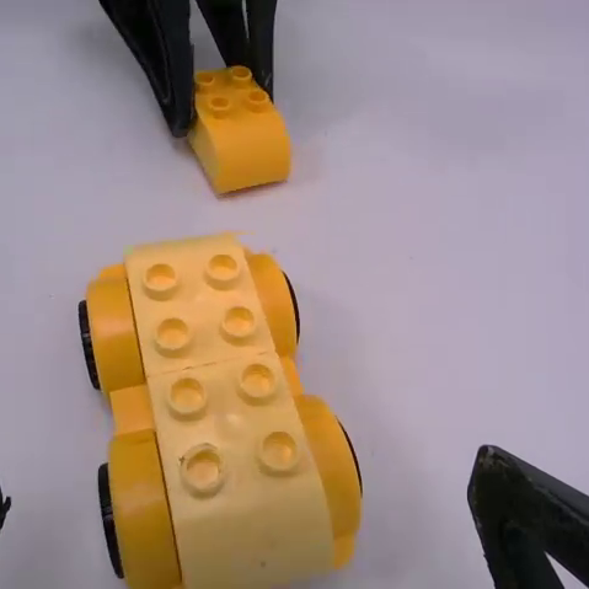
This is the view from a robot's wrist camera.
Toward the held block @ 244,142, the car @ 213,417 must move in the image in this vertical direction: up.
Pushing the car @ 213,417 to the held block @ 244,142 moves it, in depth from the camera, farther
